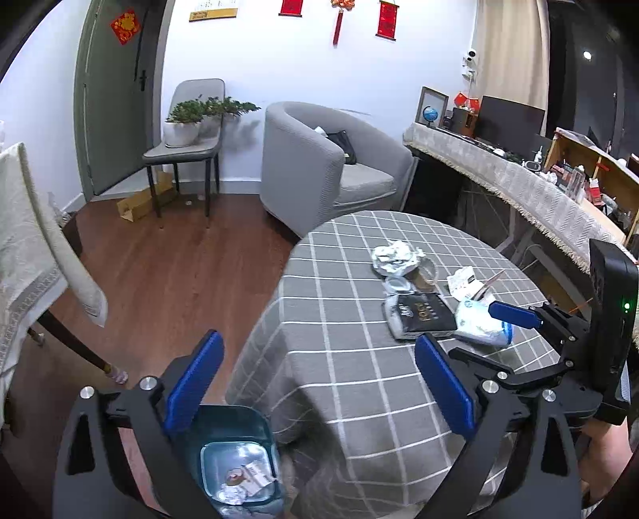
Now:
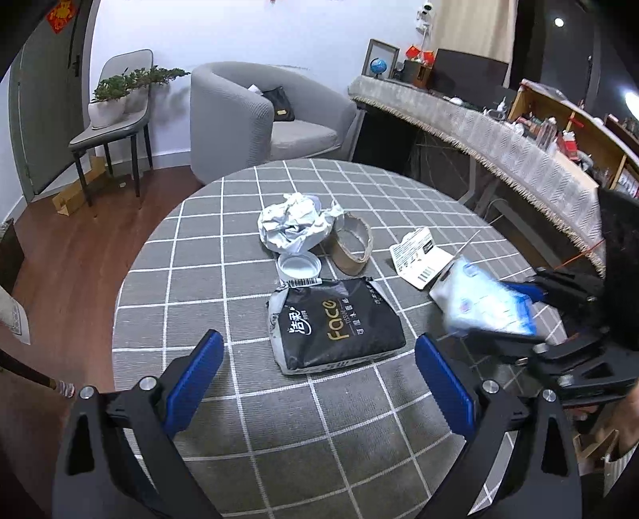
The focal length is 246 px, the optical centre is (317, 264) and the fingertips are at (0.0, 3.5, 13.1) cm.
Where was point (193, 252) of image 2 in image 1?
[329, 269]
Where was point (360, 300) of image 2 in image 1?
[434, 303]
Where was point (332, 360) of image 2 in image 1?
[422, 330]
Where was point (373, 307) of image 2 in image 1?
[441, 308]
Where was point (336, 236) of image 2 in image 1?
[417, 269]
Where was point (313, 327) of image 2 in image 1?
[414, 313]
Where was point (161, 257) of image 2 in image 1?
[307, 270]
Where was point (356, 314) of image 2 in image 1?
[433, 310]
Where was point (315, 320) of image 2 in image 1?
[414, 310]
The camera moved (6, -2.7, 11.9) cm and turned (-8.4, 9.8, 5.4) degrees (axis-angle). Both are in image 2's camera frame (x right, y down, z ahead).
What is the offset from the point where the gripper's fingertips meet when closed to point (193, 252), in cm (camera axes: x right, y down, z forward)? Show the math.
Same point in image 1: (329, 269)
Lens distortion: too large to triangulate
Estimated depth ≈ 17.5 cm
Right of the camera ≈ -9.8 cm
Down from the camera ≈ -0.9 cm
Offset = (right, down, depth) − fingertips = (-9.8, -0.9, 17.5) − (0.0, 3.5, 13.1) = (-9.8, -4.4, 4.4) cm
Between the fingers? no
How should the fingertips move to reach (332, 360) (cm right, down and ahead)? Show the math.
Same point in image 1: (422, 330)
Lens distortion: small
With the camera's turn undone = (422, 330) rotated by (8.4, -9.8, -5.4) degrees = (377, 283)
Parallax in y = 283 − 360 = -77 px
Pixels from centre = 283 − 264 = 19 px
Depth = (focal length × move down − pixels from centre × move ahead) / parallax = (246 × (-2.7) − 19 × 11.9) / (-77) = (-664.2 − 226.1) / (-77) = -890.3 / (-77) = 11.6 cm
Right of the camera ≈ 0.7 cm
Down from the camera ≈ 4.8 cm
Offset = (right, down, depth) − fingertips = (0.7, 4.8, 11.6) − (0.0, 3.5, 13.1) = (0.7, 1.3, -1.5) cm
Between the fingers? yes
